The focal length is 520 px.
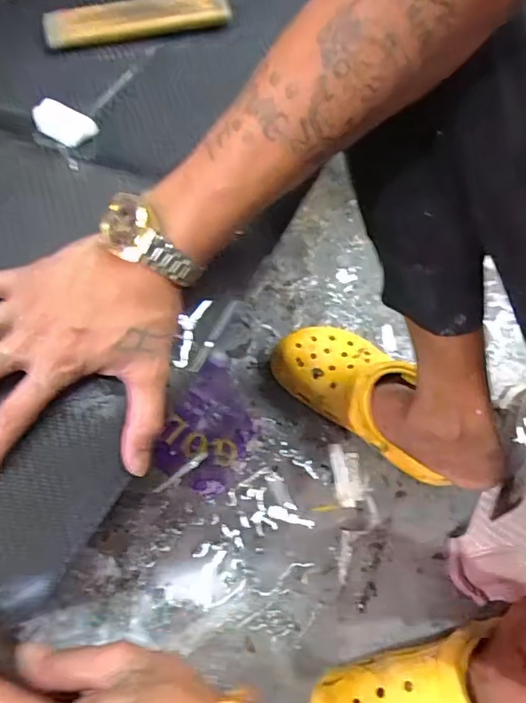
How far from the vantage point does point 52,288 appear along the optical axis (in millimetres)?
307

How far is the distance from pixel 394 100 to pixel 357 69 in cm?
3.3

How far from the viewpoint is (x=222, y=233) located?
0.30m

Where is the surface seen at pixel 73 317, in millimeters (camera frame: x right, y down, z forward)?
(-111, -20, 303)

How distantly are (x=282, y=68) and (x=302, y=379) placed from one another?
1.282ft

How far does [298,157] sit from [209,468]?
40.6 cm

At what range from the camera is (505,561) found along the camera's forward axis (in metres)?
0.49

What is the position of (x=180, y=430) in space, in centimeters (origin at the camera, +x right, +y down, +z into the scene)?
(-9.9, 9.4, 62.1)

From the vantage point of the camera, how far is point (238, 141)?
0.914 ft

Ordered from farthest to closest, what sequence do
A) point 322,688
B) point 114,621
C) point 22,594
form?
point 114,621, point 322,688, point 22,594

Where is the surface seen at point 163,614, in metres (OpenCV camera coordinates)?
(-0.101, 0.267, 0.526)

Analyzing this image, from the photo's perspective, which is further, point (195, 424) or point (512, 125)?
point (195, 424)

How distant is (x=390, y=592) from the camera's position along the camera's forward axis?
549 mm

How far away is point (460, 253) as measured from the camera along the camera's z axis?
0.38 meters

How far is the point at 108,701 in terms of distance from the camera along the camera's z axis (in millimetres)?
260

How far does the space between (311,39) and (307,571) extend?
49.1 centimetres

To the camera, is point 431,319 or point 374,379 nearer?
point 431,319

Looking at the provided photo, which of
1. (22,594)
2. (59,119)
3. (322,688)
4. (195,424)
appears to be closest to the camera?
(22,594)

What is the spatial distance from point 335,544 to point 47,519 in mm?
344

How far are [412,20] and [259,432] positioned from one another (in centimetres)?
45.8

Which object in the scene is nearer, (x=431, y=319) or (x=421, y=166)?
(x=421, y=166)

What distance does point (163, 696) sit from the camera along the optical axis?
26.4 cm

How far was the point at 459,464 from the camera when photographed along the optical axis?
1.688ft
